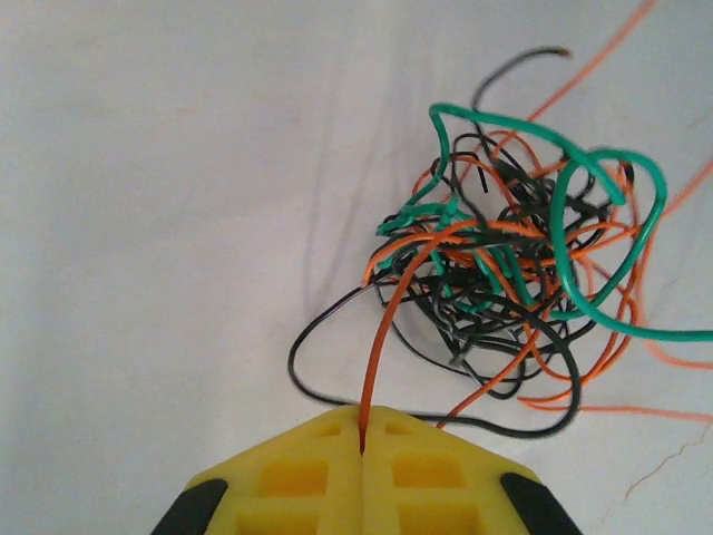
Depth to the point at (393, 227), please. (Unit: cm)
about 18.7 cm

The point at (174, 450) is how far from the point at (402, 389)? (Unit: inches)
about 3.8 in

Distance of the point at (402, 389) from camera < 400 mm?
yes

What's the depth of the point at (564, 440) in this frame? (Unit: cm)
about 19.9 cm

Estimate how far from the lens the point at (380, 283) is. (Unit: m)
about 0.191 m

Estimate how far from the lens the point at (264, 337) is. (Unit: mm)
about 187 mm

